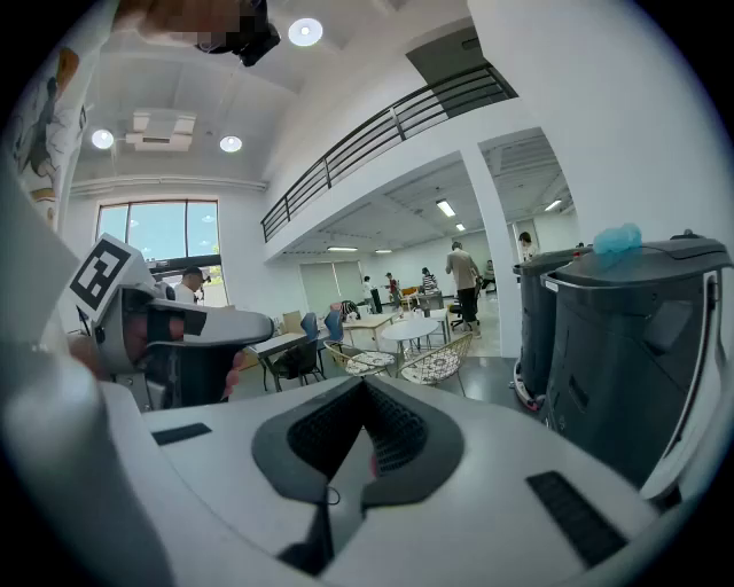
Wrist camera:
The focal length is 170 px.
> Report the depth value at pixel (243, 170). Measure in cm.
Its depth is about 379.7 cm.
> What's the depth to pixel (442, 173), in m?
That's 2.360 m.
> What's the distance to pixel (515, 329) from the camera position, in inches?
Roughly 57.9 in.
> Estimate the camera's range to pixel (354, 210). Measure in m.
3.286 m from the camera.
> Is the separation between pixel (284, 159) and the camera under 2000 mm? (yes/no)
No
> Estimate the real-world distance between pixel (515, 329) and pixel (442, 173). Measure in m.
Looks like 2.489 m.
